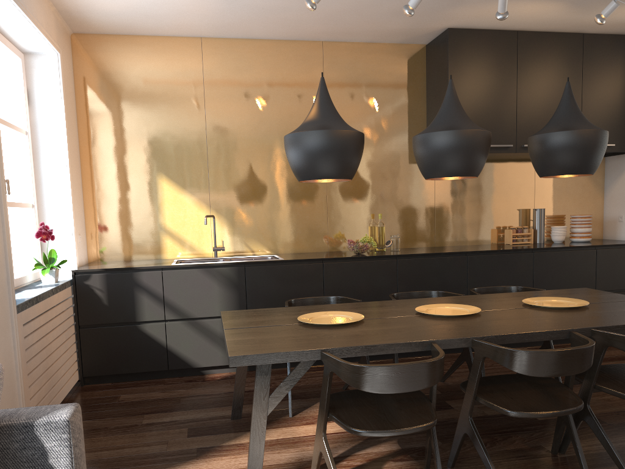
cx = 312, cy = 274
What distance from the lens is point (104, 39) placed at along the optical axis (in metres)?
4.51

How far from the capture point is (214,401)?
12.0 ft

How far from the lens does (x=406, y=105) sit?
5.08 meters

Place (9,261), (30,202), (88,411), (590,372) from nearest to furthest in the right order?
(590,372) → (9,261) → (88,411) → (30,202)

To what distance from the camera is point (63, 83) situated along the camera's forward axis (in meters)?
4.09

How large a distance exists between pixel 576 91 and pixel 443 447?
145 inches

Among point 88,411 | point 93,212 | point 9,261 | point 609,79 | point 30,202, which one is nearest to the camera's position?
point 9,261

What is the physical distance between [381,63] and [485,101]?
101cm

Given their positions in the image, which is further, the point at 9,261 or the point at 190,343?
the point at 190,343

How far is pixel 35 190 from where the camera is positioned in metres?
4.05

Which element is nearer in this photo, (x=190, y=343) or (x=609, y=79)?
(x=190, y=343)

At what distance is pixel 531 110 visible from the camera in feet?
15.8

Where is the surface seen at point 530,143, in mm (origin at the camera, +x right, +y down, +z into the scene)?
(1223, -741, 3035)

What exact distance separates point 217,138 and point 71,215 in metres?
1.41

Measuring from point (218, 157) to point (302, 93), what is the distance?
96 cm

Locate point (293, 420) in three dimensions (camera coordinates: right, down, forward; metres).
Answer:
(-0.11, 0.88, 3.29)

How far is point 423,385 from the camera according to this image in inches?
82.2

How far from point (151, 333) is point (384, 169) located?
2584 mm

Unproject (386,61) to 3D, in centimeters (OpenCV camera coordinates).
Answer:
(68, -197, 500)

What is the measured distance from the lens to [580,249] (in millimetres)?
4829

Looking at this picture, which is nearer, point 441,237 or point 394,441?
point 394,441

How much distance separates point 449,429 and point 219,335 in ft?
6.41

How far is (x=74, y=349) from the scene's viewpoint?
4.01m
